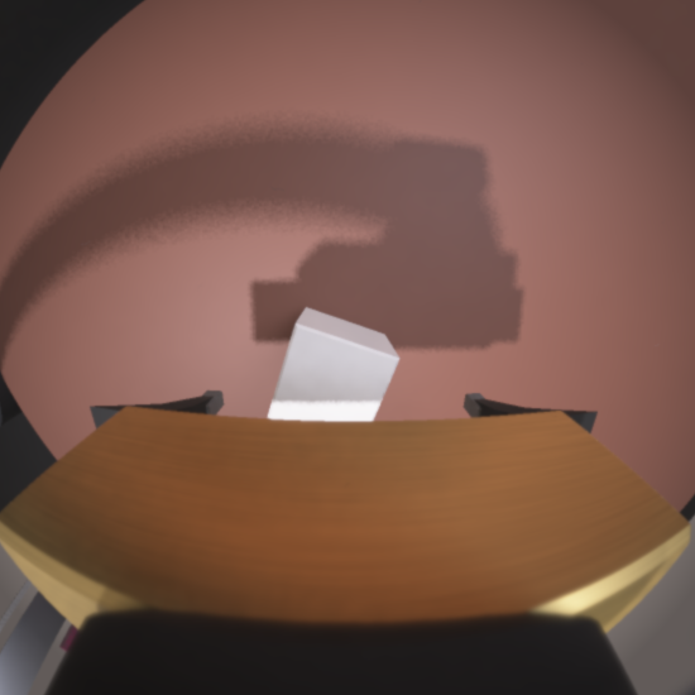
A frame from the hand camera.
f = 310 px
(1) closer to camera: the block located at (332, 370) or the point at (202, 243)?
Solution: The block located at (332, 370).
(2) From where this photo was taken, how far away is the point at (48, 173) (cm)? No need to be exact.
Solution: 14cm.
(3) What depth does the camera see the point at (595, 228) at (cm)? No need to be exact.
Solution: 17cm.
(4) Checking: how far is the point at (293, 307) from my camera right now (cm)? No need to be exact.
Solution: 18cm.
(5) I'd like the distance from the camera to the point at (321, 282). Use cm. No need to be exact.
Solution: 18cm.
